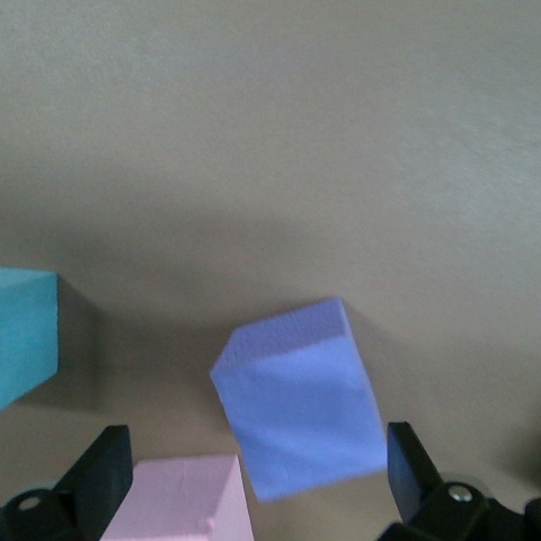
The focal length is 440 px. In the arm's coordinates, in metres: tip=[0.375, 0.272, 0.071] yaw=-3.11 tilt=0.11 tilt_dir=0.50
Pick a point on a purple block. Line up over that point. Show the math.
Purple block: at (290, 378)
Where the gripper would land: (262, 424)
Offset right in the image: about 0.012 m
Offset up in the image: about 0.020 m
Image right, in the arm's axes = (cos(yaw), sin(yaw)) = (cos(-3.11), sin(-3.11)) = (-1.000, -0.032)
Image up, in the arm's axes = (-sin(yaw), cos(yaw)) = (0.032, -1.000)
Move = offset right * image right + offset up * image up = 0.012 * (-1.000, -0.032) + 0.020 * (0.032, -1.000) = (-0.011, -0.020) m
New position = tip + move = (0.375, 0.272) + (-0.011, -0.020) = (0.364, 0.252) m
Length of the move = sqrt((-0.011)^2 + (-0.020)^2) = 0.023 m
Lined up to begin with (within 0.02 m)? 0.023 >= 0.02, so no
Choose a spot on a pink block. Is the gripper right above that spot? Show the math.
Pink block: at (179, 498)
Where the gripper would land: (262, 424)
Offset right in the image: about -0.047 m
Offset up in the image: about -0.059 m
Image right, in the arm's axes = (cos(yaw), sin(yaw)) = (cos(-3.11), sin(-3.11)) = (-1.000, -0.032)
Image up, in the arm's axes = (-sin(yaw), cos(yaw)) = (0.032, -1.000)
Move = offset right * image right + offset up * image up = -0.047 * (-1.000, -0.032) + (-0.059) * (0.032, -1.000) = (0.045, 0.061) m
New position = tip + move = (0.375, 0.272) + (0.045, 0.061) = (0.420, 0.333) m
Length of the move = sqrt(0.045^2 + 0.061^2) = 0.076 m
Lined up (within 0.02 m)? 0.076 >= 0.02, so no
